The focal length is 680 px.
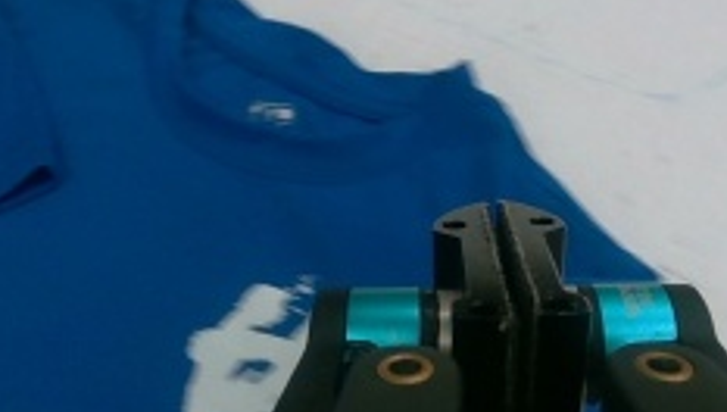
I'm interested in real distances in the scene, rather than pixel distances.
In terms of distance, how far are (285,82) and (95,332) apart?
108mm

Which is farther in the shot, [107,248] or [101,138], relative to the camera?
[101,138]

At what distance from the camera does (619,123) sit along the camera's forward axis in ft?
0.77

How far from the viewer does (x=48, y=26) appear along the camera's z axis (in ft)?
0.94

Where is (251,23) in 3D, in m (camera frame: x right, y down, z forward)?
(-0.043, -0.070, 0.276)

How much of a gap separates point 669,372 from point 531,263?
2.8 centimetres

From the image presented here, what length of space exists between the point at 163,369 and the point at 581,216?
13.3 cm

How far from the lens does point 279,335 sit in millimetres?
200

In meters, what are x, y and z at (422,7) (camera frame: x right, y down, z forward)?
(0.025, -0.079, 0.278)

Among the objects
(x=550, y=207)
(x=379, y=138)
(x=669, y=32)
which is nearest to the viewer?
(x=550, y=207)

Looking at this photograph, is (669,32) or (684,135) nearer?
(684,135)

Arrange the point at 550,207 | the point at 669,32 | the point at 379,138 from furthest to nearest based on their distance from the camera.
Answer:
the point at 669,32, the point at 379,138, the point at 550,207

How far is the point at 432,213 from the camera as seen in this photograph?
216mm

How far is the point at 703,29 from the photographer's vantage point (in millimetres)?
257

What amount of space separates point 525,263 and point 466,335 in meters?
0.02

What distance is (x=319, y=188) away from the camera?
0.23 metres

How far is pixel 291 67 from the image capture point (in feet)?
0.85

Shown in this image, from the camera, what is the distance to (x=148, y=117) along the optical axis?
0.26 m

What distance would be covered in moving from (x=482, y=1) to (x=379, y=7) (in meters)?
0.04

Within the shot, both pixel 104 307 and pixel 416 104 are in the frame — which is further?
pixel 416 104

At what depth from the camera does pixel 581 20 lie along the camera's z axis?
0.27 meters

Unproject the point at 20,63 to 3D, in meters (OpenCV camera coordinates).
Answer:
(-0.130, -0.053, 0.276)

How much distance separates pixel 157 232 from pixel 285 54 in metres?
0.08
